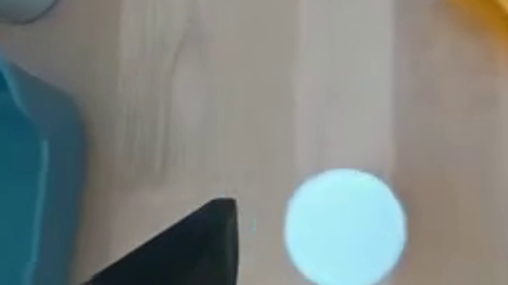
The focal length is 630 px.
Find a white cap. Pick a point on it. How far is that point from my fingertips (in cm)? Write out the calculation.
Where the fingertips would meet: at (381, 230), depth ≈ 11.0 cm
White cap: at (346, 231), depth ≈ 22.9 cm
Forward = object depth - fingertip depth = 22.9 - 11.0 = 11.9 cm
Right of the fingertips ≈ -0.2 cm
Down from the fingertips ≈ 2.1 cm
Total distance = √(forward² + right² + down²) = √(11.9² + (-0.2)² + 2.1²) = 12.1 cm
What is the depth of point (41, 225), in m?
0.27
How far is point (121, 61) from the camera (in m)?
0.32
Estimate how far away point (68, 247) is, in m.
0.30
